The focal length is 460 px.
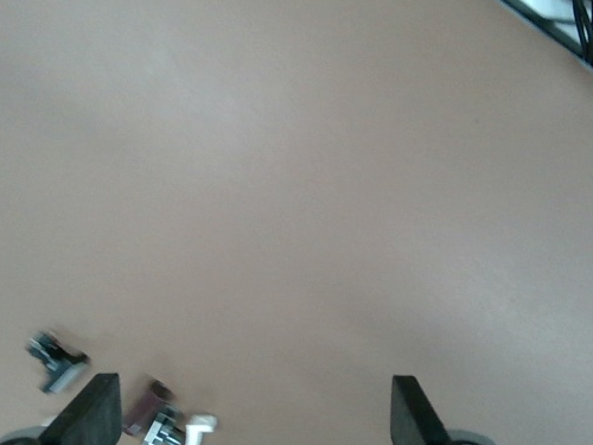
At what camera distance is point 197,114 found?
51.8 centimetres

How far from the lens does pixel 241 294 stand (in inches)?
20.95

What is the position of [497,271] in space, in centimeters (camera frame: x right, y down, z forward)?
(23.0, 5.6, 52.9)

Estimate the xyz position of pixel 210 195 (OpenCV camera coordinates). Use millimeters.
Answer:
(-99, -31, 524)

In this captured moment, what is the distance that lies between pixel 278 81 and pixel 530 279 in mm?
365

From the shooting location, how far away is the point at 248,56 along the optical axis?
20.20 inches

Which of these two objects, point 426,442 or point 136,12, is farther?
point 136,12

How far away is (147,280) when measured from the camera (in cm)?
53.1

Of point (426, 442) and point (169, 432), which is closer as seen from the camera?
point (426, 442)

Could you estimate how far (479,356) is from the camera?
536 mm

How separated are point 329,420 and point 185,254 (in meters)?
0.259

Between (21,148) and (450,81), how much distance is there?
49.4 centimetres

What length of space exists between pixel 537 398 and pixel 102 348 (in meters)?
0.517

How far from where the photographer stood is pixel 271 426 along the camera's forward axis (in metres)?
0.543

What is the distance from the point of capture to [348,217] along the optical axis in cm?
52.6

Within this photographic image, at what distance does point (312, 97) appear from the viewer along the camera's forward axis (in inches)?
20.32

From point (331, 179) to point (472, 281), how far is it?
20.0 cm

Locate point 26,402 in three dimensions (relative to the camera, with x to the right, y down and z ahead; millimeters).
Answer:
(-327, 219, 542)

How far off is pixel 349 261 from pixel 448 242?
11.5 cm

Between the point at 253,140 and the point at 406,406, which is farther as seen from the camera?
the point at 253,140

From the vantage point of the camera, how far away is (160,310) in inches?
21.02
